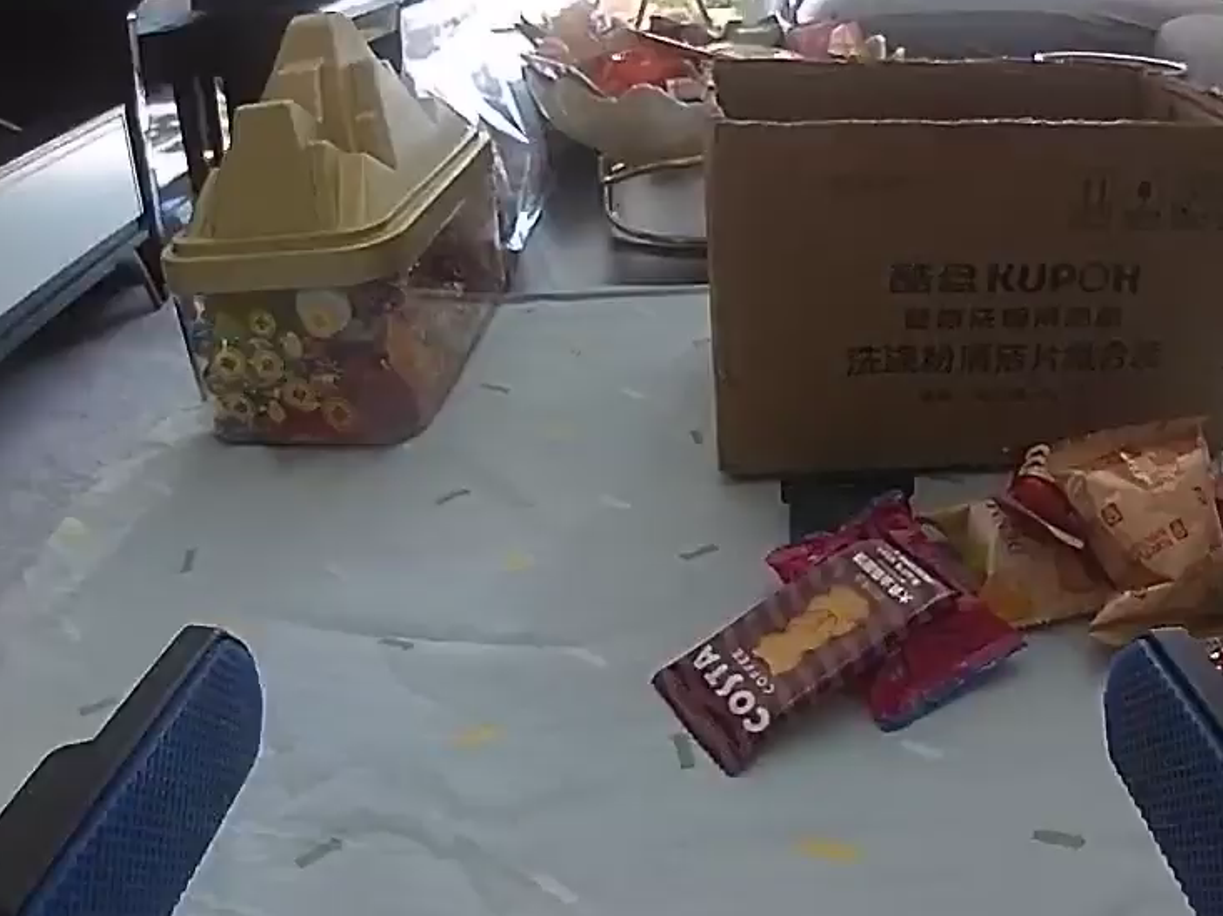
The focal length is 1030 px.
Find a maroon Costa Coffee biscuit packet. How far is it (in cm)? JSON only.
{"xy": [846, 606], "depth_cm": 30.9}
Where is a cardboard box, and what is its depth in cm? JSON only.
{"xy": [958, 259], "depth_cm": 37.6}
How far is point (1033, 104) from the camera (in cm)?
48.8
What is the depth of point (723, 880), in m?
0.24
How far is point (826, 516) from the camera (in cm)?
38.1
